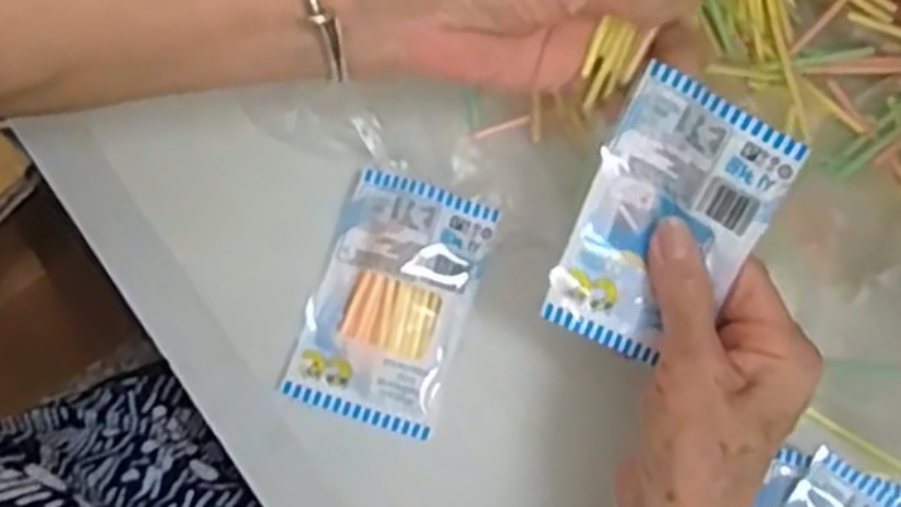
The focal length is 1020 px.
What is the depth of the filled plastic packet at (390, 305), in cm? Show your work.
Edges: (431, 183), (352, 418)
Physical span ≈ 10.6 cm
Apparent span = √((431 - 352)² + (418 - 183)²) = 248 px
Depth = focal length × physical span / apparent span = 1020 × 10.6 / 248 = 43.6 cm
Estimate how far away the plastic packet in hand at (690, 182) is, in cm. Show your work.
Edges: (730, 102), (598, 344)
Physical span ≈ 10.2 cm
Apparent span = √((730 - 598)² + (344 - 102)²) = 276 px
Depth = focal length × physical span / apparent span = 1020 × 10.2 / 276 = 37.7 cm
